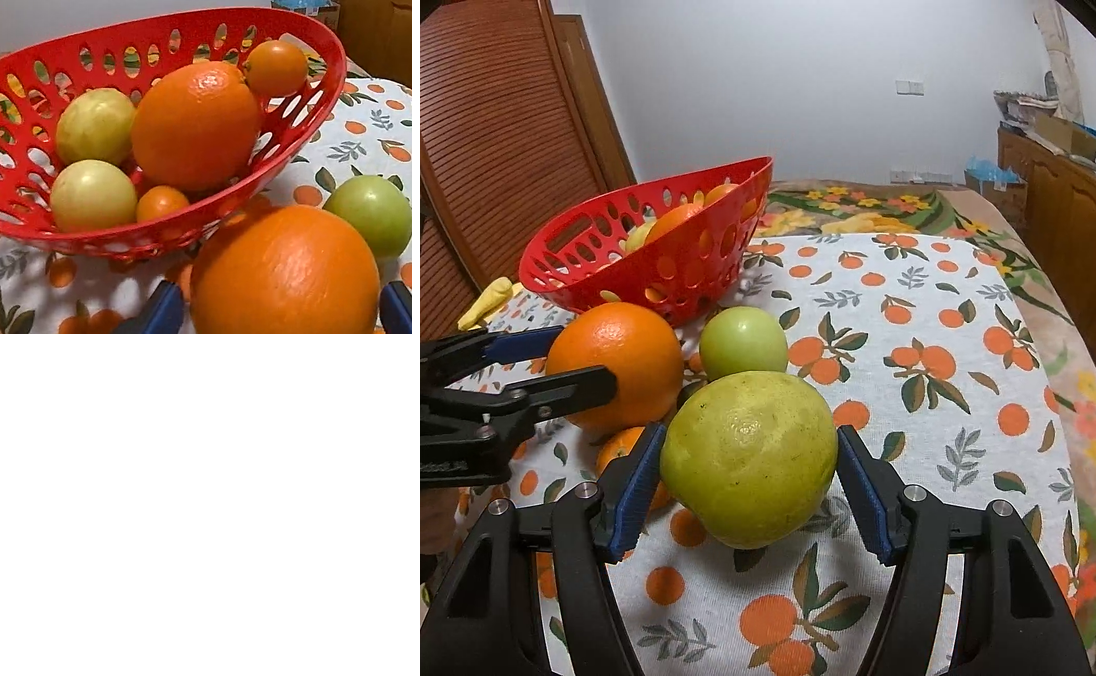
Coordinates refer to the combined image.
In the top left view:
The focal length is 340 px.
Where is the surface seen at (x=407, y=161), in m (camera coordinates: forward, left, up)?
(0.246, -0.168, 0.007)

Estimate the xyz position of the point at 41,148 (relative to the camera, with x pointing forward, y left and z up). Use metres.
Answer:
(0.235, 0.128, 0.016)

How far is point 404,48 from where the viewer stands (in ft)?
4.21

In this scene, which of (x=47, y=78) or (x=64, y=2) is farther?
(x=64, y=2)

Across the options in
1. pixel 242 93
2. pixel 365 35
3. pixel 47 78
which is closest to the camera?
pixel 242 93

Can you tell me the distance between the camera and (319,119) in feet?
0.42

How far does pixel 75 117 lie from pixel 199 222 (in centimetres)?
14.6

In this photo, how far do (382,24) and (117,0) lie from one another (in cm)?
148.5

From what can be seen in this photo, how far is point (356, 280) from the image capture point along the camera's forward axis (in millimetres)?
99

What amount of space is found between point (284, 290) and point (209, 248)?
37 mm

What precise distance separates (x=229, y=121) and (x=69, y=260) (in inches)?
5.29

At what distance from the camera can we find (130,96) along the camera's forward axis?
288mm

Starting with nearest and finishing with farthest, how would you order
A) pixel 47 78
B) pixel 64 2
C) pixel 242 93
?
1. pixel 242 93
2. pixel 47 78
3. pixel 64 2

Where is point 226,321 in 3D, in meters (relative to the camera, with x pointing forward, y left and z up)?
(0.100, -0.005, -0.049)

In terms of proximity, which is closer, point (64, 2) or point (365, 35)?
point (365, 35)

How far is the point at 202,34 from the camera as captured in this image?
0.886 ft

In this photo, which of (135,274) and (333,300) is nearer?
(333,300)

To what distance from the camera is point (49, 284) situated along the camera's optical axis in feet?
0.62

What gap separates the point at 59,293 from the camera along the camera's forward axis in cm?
18.4

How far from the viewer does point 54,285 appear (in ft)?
0.62

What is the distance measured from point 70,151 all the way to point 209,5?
2044 millimetres

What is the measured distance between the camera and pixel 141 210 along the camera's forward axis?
0.19m

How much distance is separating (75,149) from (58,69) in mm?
87
